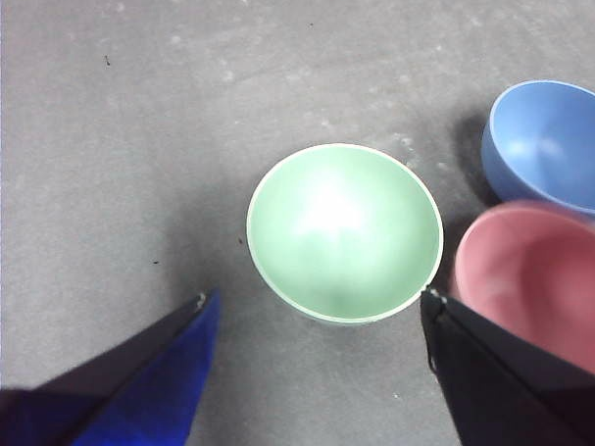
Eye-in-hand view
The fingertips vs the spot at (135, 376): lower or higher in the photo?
higher
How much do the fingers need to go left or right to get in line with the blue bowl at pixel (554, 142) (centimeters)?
right: 24.2
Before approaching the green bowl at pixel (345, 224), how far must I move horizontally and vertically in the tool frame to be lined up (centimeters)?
right: 2.3 / down: 8.6
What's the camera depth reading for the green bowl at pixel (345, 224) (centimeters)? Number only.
41.7
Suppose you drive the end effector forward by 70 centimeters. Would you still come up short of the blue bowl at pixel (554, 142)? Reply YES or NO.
NO
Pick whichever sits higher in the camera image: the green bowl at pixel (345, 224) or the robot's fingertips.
the green bowl at pixel (345, 224)
